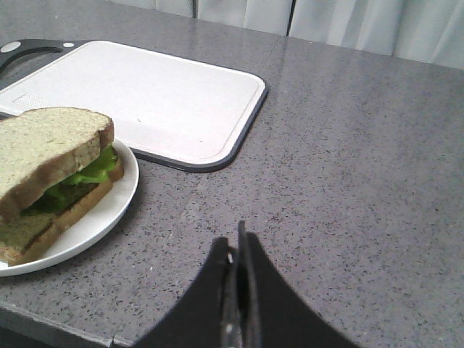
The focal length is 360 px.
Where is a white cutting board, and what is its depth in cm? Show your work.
Position in the image: (183, 112)
Opposite edges: (24, 77), (246, 128)
Span in pixels = sqrt((246 - 24)^2 + (128 - 77)^2) = 228 px
Actual span ≈ 30.7 cm
Depth = focal length * actual span / span in pixels = 360 * 30.7 / 228 = 48.5 cm
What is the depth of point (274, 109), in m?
0.492
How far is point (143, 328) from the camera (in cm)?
24.5
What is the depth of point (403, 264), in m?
0.307
